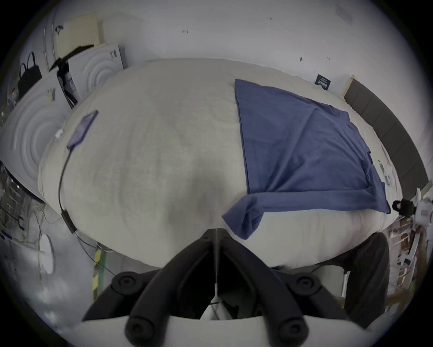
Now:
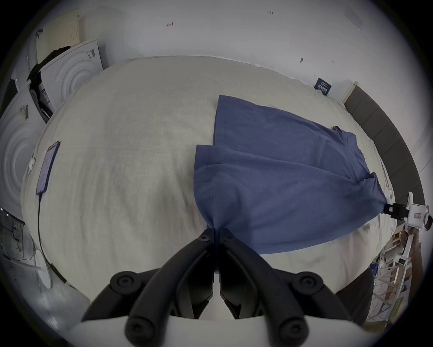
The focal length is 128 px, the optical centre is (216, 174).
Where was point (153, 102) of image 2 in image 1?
[218, 106]
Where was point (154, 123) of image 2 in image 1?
[224, 116]
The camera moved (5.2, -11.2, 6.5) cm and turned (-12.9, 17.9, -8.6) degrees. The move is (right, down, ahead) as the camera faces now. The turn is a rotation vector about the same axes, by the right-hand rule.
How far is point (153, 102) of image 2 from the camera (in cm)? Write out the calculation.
Same point in image 1: (218, 106)
Lens distortion: too large to triangulate
Estimated depth ≈ 16.6 cm
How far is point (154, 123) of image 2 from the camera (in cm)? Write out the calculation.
Same point in image 1: (224, 116)
Lens distortion: too large to triangulate
Estimated depth ≈ 15.9 cm
